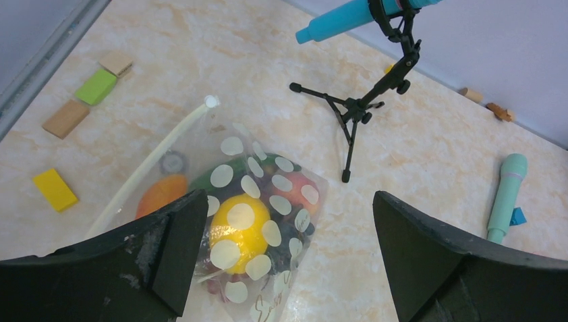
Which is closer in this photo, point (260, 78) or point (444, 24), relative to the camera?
point (260, 78)

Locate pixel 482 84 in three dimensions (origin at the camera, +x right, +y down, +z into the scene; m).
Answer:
(0.485, -0.188, 0.697)

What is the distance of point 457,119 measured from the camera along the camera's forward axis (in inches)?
25.98

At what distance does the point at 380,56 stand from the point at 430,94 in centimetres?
14.6

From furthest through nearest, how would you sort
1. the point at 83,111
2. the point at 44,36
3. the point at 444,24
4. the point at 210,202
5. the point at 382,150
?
the point at 444,24 > the point at 382,150 > the point at 44,36 > the point at 83,111 > the point at 210,202

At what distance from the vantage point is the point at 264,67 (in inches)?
20.80

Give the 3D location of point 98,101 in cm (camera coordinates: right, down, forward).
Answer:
(-25.9, -8.3, 40.7)

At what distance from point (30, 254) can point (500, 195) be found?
30.94 inches

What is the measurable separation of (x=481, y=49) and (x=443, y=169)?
0.278m

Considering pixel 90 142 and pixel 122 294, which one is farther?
pixel 90 142

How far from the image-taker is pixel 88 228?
1.173ft

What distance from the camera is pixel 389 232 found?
12.2cm

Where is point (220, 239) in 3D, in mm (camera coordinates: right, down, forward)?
(-65, 80, 297)

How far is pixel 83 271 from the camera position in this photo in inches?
2.48

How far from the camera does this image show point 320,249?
447 millimetres

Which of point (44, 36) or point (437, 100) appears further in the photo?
point (437, 100)

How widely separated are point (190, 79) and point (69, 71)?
16.3cm

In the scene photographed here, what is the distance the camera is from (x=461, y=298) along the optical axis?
7.2 centimetres

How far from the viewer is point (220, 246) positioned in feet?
0.968

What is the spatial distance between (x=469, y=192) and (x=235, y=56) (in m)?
0.537

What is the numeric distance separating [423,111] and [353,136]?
246 millimetres

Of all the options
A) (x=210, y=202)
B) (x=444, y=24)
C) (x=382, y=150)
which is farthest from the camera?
(x=444, y=24)

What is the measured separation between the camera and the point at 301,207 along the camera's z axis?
0.375m
